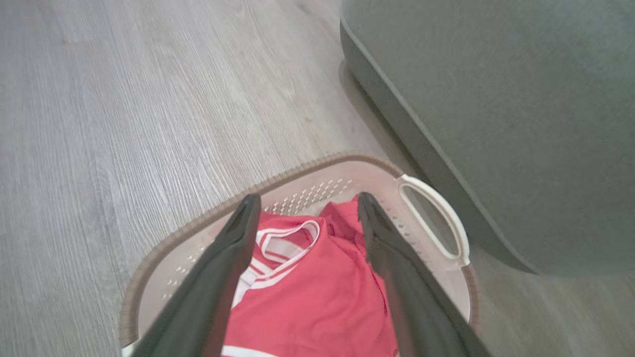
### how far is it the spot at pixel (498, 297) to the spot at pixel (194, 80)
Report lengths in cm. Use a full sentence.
From the spot at pixel (498, 297) to the spot at pixel (194, 80) it is 68.0 cm.

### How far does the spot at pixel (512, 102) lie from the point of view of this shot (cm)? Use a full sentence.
The spot at pixel (512, 102) appears at a camera distance of 26.2 cm.

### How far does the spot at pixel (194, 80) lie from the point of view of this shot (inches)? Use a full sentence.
The estimated depth of the spot at pixel (194, 80) from the camera is 17.2 in.

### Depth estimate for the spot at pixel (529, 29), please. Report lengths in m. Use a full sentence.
The spot at pixel (529, 29) lies at roughly 0.231 m from the camera.

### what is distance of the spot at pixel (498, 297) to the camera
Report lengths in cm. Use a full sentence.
The depth of the spot at pixel (498, 297) is 42.6 cm.

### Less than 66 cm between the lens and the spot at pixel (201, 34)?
yep

